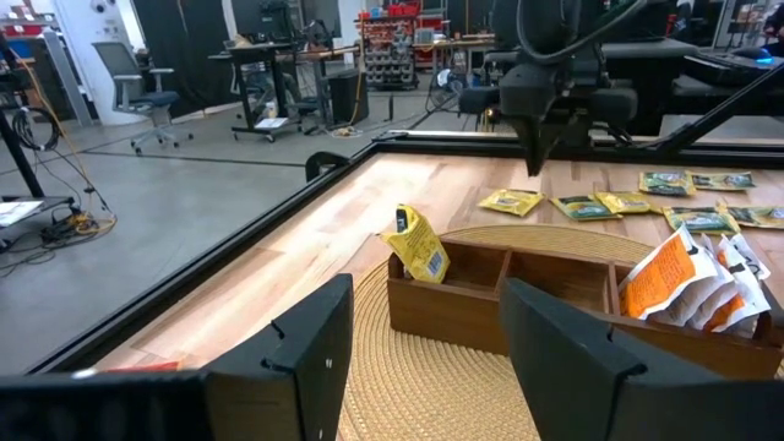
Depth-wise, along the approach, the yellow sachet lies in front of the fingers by 18.5 cm.
